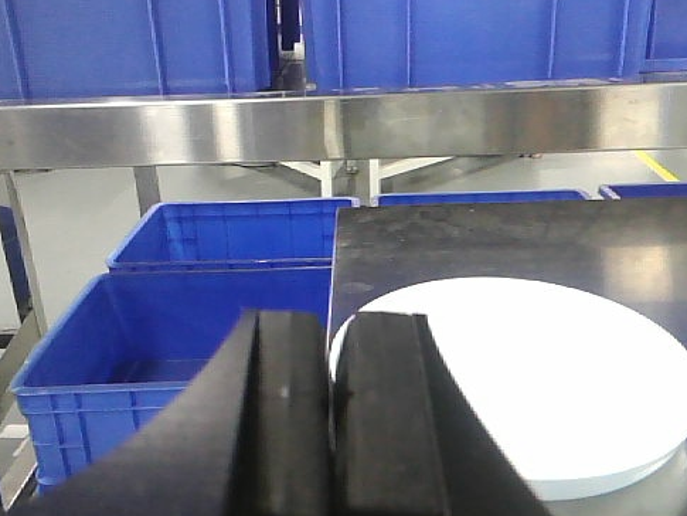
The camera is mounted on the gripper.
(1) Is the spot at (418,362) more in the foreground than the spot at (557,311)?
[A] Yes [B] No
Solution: A
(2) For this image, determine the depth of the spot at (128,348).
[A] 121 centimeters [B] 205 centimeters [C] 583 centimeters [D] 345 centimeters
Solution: A
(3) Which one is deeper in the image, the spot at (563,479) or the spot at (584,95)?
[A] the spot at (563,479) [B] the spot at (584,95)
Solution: B
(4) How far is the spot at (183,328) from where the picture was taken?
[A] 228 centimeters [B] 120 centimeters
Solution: B
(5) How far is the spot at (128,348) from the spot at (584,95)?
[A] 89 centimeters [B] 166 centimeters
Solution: A
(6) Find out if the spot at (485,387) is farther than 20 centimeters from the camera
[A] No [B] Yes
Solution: B
